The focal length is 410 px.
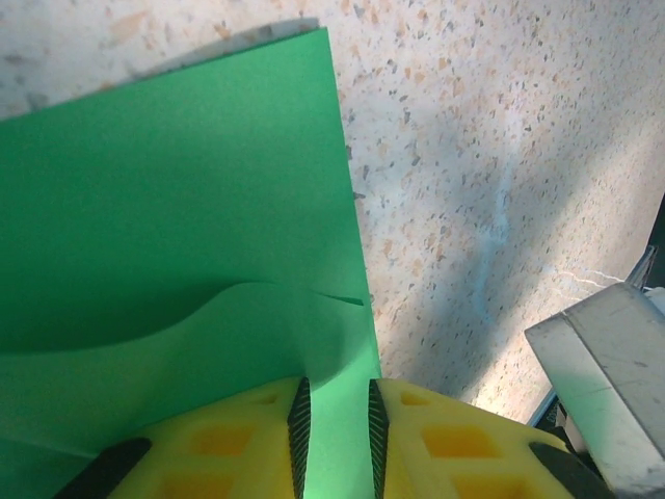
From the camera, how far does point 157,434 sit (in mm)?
64

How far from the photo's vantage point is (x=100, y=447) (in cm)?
6.1

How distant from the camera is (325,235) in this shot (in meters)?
0.082

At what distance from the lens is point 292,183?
7.2 centimetres

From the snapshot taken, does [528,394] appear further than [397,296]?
Yes

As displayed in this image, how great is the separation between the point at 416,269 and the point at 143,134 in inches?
3.21

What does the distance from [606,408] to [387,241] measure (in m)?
0.055

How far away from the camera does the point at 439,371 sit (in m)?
0.149

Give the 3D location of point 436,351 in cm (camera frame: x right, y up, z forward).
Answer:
(3.7, -3.6, 14.2)

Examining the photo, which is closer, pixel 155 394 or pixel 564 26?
pixel 155 394

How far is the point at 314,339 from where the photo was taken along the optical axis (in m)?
0.088

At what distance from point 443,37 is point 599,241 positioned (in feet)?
0.804

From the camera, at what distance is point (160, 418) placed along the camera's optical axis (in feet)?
0.219

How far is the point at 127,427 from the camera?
0.063m

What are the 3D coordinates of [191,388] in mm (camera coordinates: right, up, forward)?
(-24, -24, 70)

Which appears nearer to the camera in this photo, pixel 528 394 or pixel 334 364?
pixel 334 364

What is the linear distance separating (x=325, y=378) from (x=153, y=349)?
0.045 m
